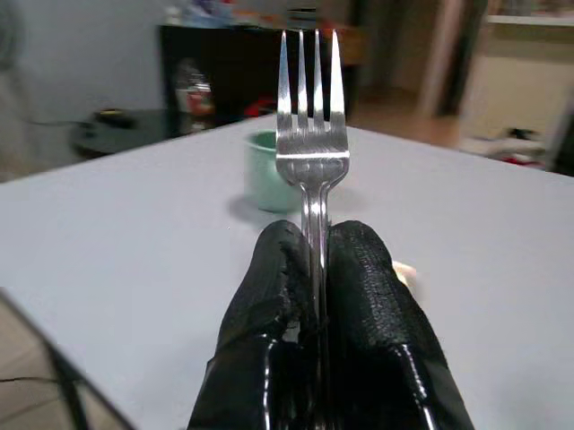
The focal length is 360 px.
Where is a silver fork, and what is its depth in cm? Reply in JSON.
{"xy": [310, 143], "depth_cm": 12.1}
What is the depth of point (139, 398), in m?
0.198
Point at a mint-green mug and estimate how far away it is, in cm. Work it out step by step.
Pixel: (266, 170)
Edges: (249, 136), (279, 212)
Size in the image = √((279 - 249)² + (212 - 136)²) = 82 px
Physical size ≈ 9.1 cm
Distance from the camera = focal length · physical size / size in the image = 360 · 9.1 / 82 = 40.0 cm
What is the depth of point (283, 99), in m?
0.129
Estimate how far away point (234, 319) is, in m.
0.065
